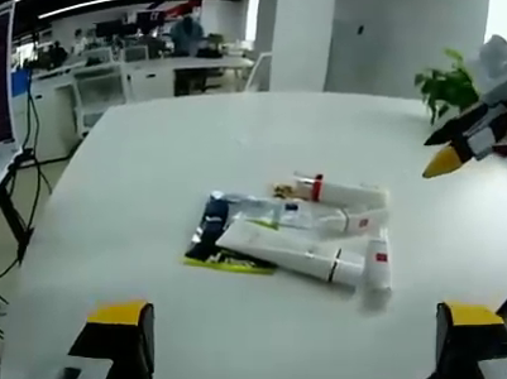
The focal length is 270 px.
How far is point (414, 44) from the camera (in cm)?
248.2
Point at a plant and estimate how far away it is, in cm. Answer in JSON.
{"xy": [448, 90], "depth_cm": 89.3}
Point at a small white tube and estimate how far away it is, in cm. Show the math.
Location: (310, 258)
Endpoints: (286, 269), (296, 237)
Size in pixels = √((296 - 286)² + (269 - 237)²) = 34 px
Actual size ≈ 4.3 cm
Distance = focal length × actual size / size in pixels = 270 × 4.3 / 34 = 34.1 cm
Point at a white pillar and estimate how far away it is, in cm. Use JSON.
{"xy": [305, 30], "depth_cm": 264.1}
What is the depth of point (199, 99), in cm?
102.4
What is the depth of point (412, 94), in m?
2.699
